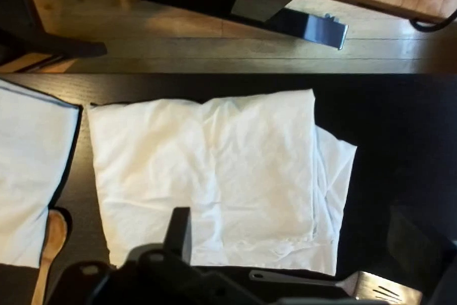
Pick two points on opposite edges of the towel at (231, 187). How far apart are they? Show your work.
Actual size ~ 38.7 cm
Opposite edges: (97, 197), (349, 180)
Apparent size = sqrt((349 - 97)**2 + (197 - 180)**2) = 253 px
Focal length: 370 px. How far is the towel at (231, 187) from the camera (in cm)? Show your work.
Distance = focal length * actual size / apparent size = 370 * 38.7 / 253 = 56.6 cm
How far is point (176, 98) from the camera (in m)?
0.537
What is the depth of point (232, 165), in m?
0.550
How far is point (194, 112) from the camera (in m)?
0.517
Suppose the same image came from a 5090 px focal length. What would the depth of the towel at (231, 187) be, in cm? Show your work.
Distance = focal length * actual size / apparent size = 5090 * 38.7 / 253 = 778.6 cm
